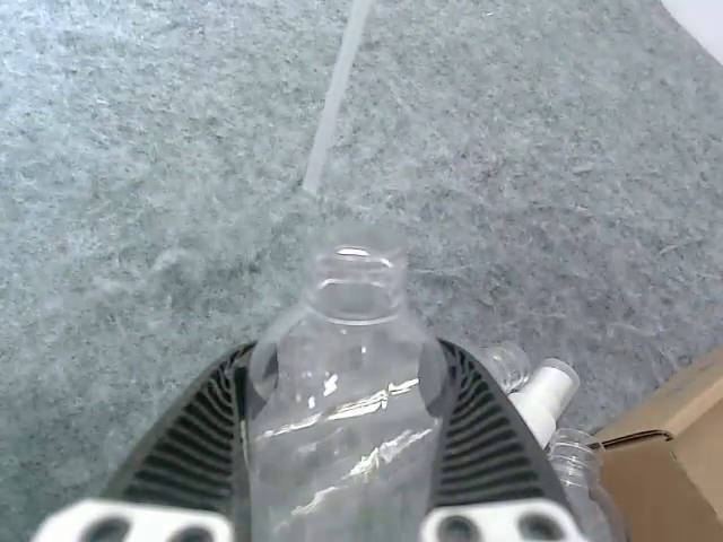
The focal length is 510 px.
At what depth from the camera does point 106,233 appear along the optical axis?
0.207 meters

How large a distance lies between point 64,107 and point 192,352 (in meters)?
0.130

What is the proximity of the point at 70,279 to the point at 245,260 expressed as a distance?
0.065 meters

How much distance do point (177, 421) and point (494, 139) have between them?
0.765 feet

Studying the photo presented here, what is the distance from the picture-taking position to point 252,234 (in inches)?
8.67

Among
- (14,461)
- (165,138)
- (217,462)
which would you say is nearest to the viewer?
(217,462)

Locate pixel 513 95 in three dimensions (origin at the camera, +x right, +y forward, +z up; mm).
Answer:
(83, 298, 103)

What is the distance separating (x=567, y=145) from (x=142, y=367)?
24.6 cm

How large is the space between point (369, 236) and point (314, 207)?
1.13 inches

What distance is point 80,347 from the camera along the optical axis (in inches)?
7.34

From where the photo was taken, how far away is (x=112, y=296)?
19.7cm

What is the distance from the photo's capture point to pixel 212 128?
0.789ft

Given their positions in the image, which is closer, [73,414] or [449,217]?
[73,414]

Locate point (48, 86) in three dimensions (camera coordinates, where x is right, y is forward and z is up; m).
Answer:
(-0.148, 0.232, 0.085)

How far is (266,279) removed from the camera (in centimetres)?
21.2

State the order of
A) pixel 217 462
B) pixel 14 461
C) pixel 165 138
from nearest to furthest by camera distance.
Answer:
pixel 217 462, pixel 14 461, pixel 165 138

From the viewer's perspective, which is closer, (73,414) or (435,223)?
(73,414)

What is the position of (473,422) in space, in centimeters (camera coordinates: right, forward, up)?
(2.1, 10.5, -3.1)

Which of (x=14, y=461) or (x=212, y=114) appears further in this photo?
(x=212, y=114)

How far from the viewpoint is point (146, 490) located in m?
0.081

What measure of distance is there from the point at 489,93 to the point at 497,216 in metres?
0.084

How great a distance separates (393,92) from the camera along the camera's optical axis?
27.7cm

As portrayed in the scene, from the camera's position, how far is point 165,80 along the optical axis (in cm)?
24.7
